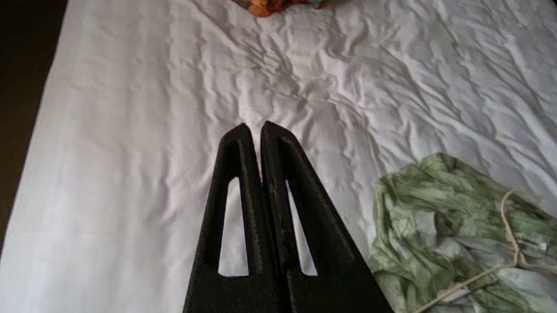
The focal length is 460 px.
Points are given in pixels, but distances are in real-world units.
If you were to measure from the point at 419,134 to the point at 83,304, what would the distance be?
652 millimetres

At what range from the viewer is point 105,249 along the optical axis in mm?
629

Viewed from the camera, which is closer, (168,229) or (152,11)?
(168,229)

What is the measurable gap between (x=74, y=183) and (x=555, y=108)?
3.076 ft

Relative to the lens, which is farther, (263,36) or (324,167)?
(263,36)

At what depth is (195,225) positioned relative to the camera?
0.687m

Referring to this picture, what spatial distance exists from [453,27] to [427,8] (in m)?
0.077

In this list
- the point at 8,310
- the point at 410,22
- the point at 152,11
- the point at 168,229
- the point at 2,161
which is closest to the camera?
the point at 8,310

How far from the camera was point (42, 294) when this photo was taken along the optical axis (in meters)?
0.574

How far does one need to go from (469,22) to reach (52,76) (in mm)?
930

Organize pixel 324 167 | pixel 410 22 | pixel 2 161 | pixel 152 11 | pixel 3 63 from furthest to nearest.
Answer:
pixel 3 63
pixel 2 161
pixel 410 22
pixel 152 11
pixel 324 167

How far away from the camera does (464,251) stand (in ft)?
2.279

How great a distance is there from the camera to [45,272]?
1.940 ft

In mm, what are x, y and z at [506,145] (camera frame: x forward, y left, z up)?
(909, -422, 20)

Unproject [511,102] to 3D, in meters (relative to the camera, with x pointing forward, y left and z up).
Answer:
(0.974, -0.460, 0.108)

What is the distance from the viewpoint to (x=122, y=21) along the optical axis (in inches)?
35.45

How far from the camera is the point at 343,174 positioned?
0.800m

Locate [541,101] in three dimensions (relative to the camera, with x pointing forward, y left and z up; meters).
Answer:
(0.996, -0.529, 0.111)

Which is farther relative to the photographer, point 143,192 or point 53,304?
point 143,192

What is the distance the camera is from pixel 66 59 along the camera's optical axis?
0.820m

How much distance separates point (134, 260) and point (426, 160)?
1.703 ft

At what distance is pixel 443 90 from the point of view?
0.970 m

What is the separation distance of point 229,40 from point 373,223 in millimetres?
466
